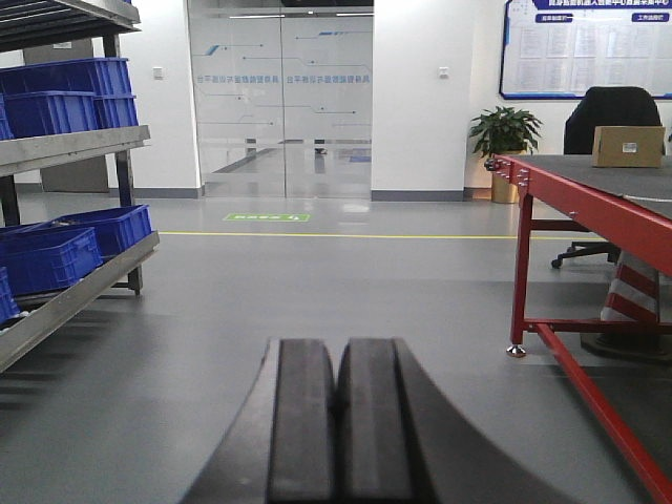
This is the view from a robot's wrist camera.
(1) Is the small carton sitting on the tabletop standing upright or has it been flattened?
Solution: It is standing upright and has not been flattened.
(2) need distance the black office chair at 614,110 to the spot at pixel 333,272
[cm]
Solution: about 193 centimetres
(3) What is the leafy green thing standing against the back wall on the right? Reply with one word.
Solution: Plant
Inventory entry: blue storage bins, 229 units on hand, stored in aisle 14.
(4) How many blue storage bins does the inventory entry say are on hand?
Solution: 229 units
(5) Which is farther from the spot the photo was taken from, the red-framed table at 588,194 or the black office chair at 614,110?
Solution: the black office chair
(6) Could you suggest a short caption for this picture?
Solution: A tidy workspace seen past a gripper
